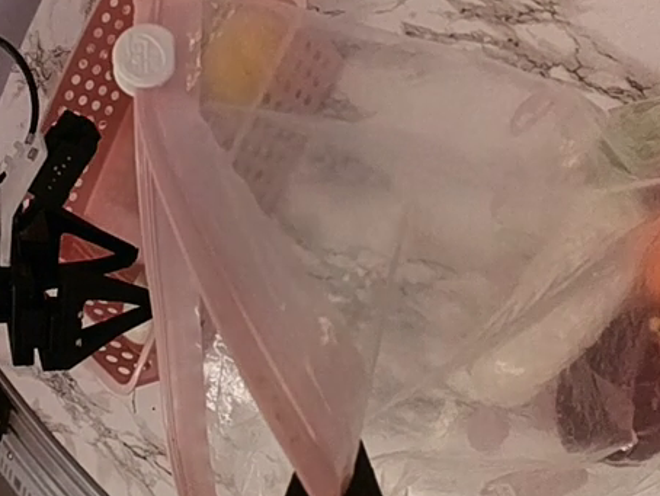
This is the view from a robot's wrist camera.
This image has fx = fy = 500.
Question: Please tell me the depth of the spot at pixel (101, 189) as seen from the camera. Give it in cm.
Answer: 44.2 centimetres.

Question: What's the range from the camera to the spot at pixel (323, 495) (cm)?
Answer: 7.7 centimetres.

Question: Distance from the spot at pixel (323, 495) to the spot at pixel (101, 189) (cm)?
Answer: 43.5 centimetres.

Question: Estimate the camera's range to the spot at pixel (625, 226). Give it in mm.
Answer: 264 millimetres.

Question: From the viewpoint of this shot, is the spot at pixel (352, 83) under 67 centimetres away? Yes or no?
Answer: Yes.

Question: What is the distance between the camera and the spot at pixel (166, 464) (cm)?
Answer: 39.9 centimetres.

